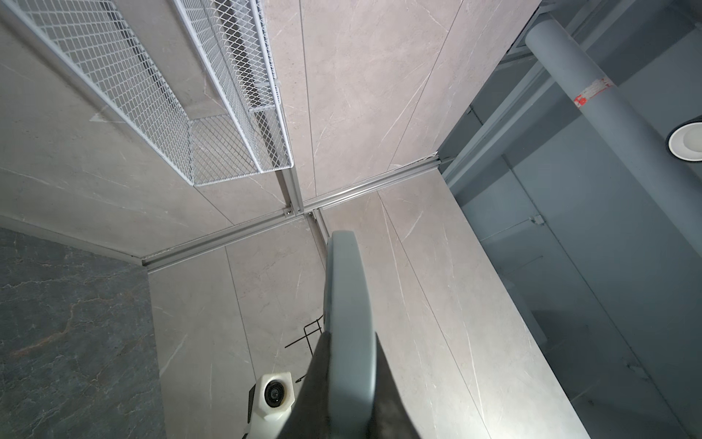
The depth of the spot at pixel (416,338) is 69 centimeters.
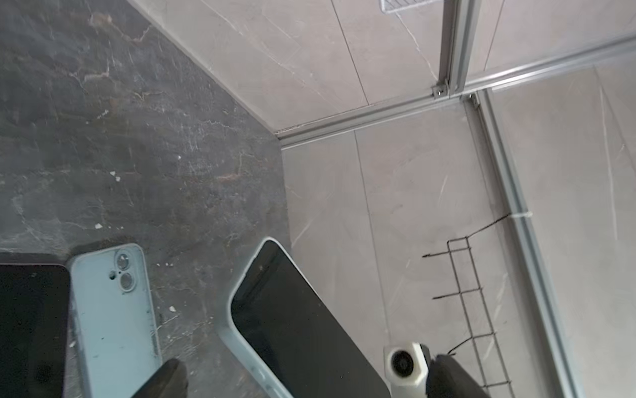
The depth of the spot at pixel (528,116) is 72 centimeters.
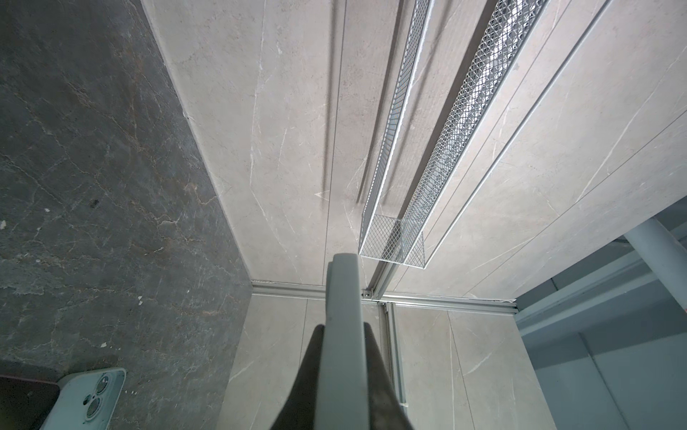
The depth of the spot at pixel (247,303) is 74 centimeters.
